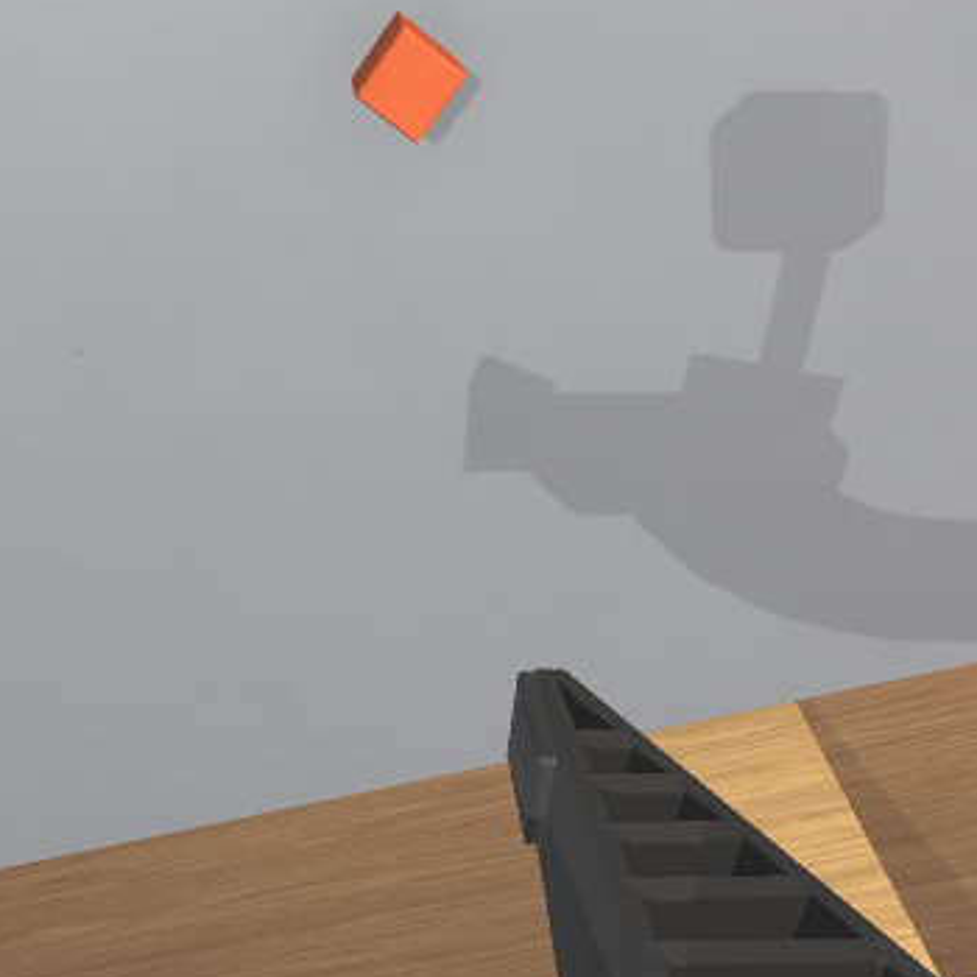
Find the left/right offset of the block relative to the tips of the gripper. Answer in cm.
Right 4.1 centimeters

In this image, how far are the gripper's fingertips from the spot at pixel (288, 255)? Answer in cm.
31.8 centimeters

What is the remaining forward travel for the fingers to reach the block? Answer in cm.
28.5 centimeters

